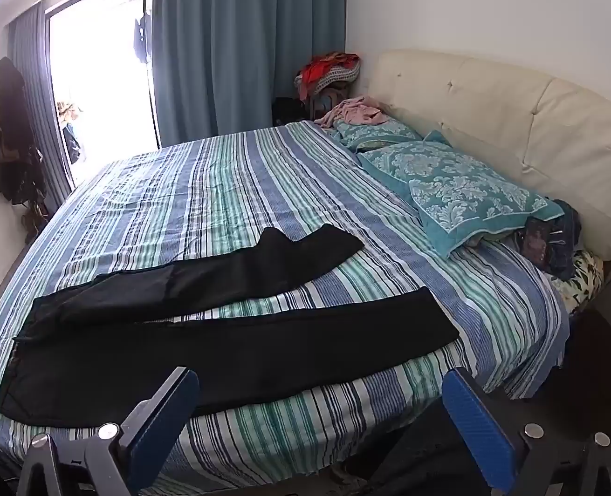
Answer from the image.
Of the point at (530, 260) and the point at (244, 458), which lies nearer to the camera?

The point at (244, 458)

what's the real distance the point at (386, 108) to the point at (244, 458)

165.3 centimetres

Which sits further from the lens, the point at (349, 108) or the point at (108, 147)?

The point at (108, 147)

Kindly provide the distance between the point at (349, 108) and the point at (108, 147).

270.3 centimetres

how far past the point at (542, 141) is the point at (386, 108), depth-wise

80.0 centimetres

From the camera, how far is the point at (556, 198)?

63.4 centimetres

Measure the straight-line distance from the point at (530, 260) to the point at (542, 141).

43.2 centimetres

